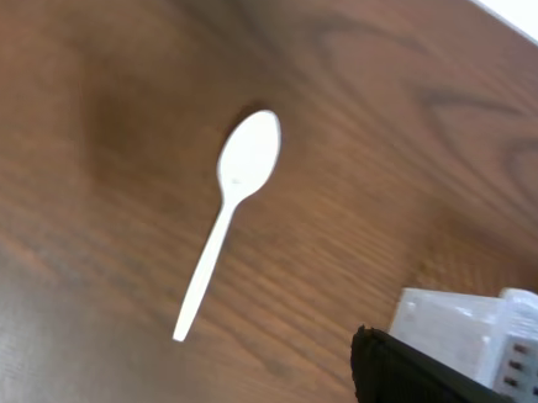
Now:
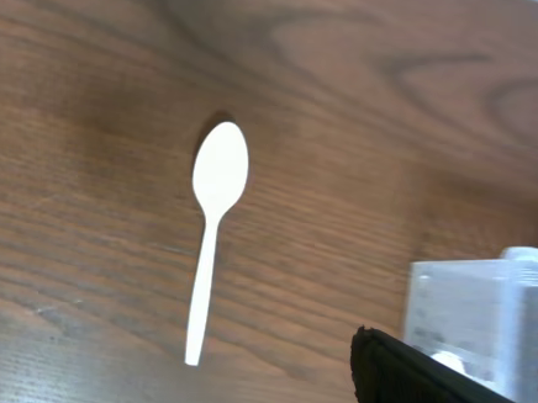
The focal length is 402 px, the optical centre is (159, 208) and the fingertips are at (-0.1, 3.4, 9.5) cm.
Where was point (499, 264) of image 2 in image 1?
[492, 303]
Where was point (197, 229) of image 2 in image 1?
[213, 210]
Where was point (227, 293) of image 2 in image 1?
[227, 279]
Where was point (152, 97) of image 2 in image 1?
[197, 71]
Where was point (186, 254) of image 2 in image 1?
[197, 232]
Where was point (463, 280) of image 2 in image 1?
[450, 313]
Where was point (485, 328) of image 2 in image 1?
[466, 361]
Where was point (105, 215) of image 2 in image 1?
[125, 175]
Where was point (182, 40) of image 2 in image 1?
[239, 22]
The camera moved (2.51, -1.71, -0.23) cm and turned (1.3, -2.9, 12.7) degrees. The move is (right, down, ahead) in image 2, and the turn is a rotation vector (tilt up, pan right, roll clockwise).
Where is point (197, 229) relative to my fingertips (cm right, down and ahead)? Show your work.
Same point in image 1: (213, 210)
Lens distortion: small
Without the rotation = (213, 210) rotated by (-1.3, 2.9, -12.7) degrees = (234, 205)
Parallax in x = 234 - 197 = 37 px
Pixels from centre = 234 - 159 = 75 px
Depth = (focal length × move right - pixels from centre × move ahead) / parallax = (402 × 2.51 - 75 × (-0.23)) / 37 = (1009.02 - (-17.25)) / 37 = 1026.27 / 37 = 27.7 cm
Right of the camera = (x - centre x) × depth / focal length = (197 - 159) × 27.7 / 402 = 2.6 cm
Down from the camera = (y - centre y) × depth / focal length = (229 - 208) × 27.7 / 402 = 1.4 cm
Offset = (right, down, depth) - fingertips = (2.6, 1.4, 27.7) - (-0.1, 3.4, 9.5) = (2.7, -2.0, 18.2) cm
Between the fingers? no
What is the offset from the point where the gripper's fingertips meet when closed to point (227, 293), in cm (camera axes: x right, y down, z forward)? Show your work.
Same point in image 1: (227, 279)
Lens distortion: small
Without the rotation = (227, 279) rotated by (-1.3, 2.9, -12.7) degrees = (264, 270)
Parallax in x = 264 - 227 = 37 px
Pixels from centre = 264 - 159 = 105 px
Depth = (focal length × move right - pixels from centre × move ahead) / parallax = (402 × 2.51 - 105 × (-0.23)) / 37 = (1009.02 - (-24.15)) / 37 = 1033.17 / 37 = 27.9 cm
Right of the camera = (x - centre x) × depth / focal length = (227 - 159) × 27.9 / 402 = 4.7 cm
Down from the camera = (y - centre y) × depth / focal length = (293 - 208) × 27.9 / 402 = 5.9 cm
Offset = (right, down, depth) - fingertips = (4.7, 5.9, 27.9) - (-0.1, 3.4, 9.5) = (4.8, 2.5, 18.4) cm
Between the fingers? no
